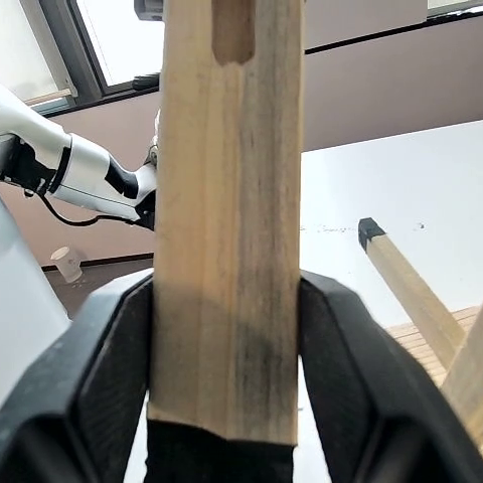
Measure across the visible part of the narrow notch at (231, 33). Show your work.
True size ≈ 1.3 cm
Edge pixels: (211, 33), (254, 33)
Apparent size = 254 − 211 = 43 px
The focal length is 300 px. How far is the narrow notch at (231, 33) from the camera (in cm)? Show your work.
Distance = focal length × true size ÷ apparent size = 300 × 1.3 ÷ 43 = 9.1 cm
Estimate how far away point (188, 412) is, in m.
0.084
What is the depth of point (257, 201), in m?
0.089
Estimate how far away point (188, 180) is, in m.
0.091
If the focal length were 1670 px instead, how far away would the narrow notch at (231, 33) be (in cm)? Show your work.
Distance = focal length × true size ÷ apparent size = 1670 × 1.3 ÷ 43 = 50.5 cm
